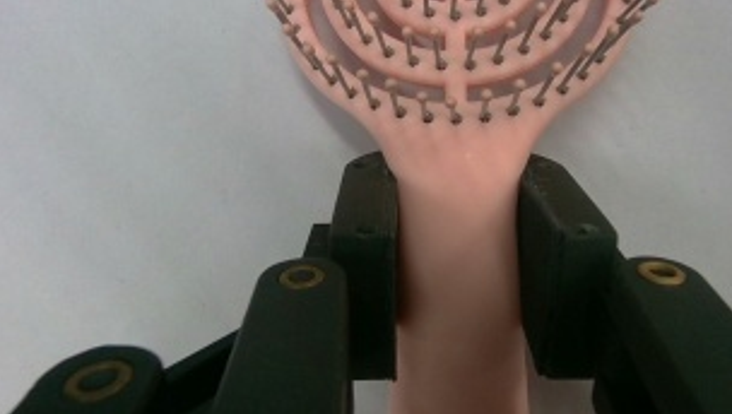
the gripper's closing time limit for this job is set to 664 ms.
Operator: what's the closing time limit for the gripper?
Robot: 664 ms
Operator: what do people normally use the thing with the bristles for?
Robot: brushing hair
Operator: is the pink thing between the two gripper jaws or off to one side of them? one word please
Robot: between
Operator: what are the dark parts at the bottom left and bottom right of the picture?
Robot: they're the fingers of the gripper.
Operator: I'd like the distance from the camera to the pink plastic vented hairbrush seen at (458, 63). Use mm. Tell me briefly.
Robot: About 89 millimeters from the camera.
